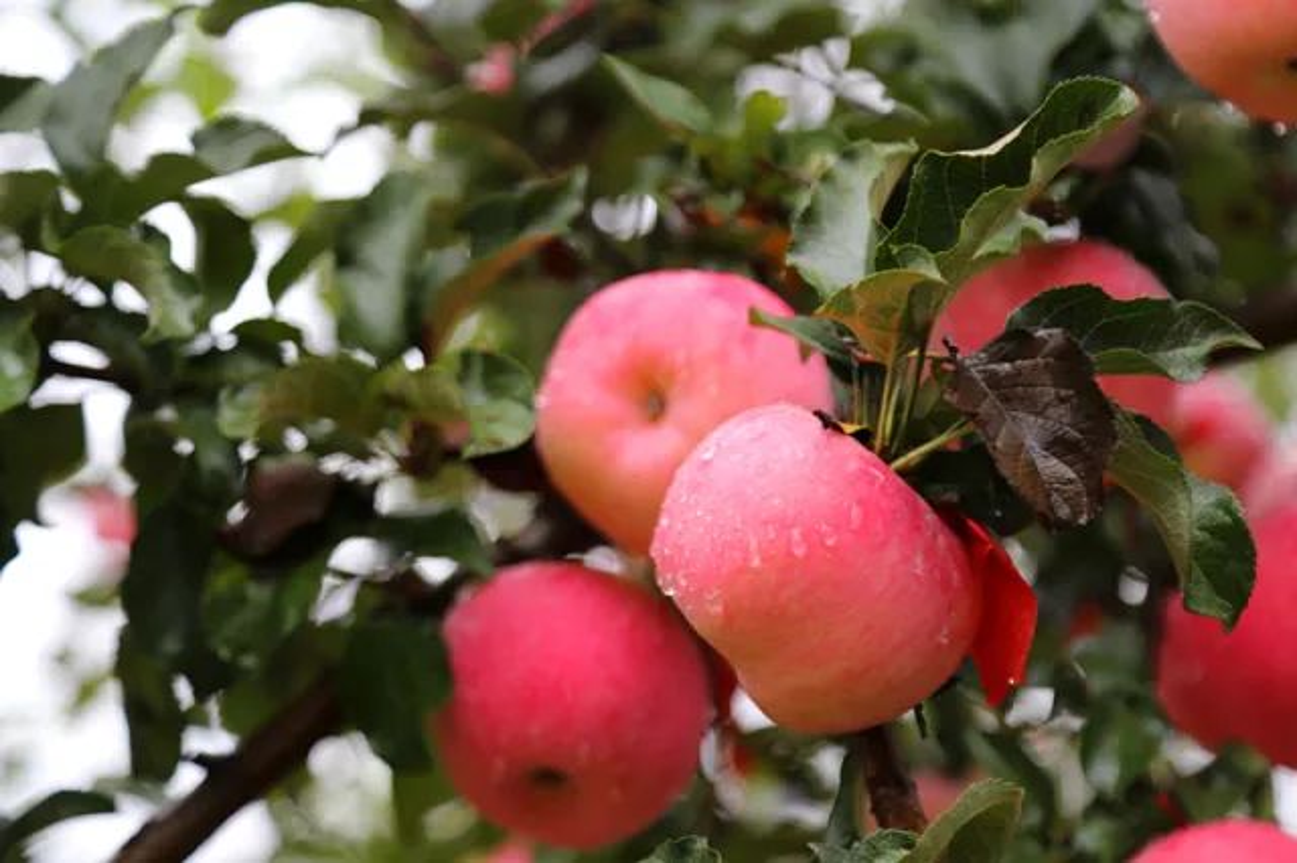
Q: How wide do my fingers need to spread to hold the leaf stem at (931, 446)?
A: 0.1 inches
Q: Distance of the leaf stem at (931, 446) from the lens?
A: 28.6 inches
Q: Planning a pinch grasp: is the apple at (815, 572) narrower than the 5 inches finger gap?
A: yes
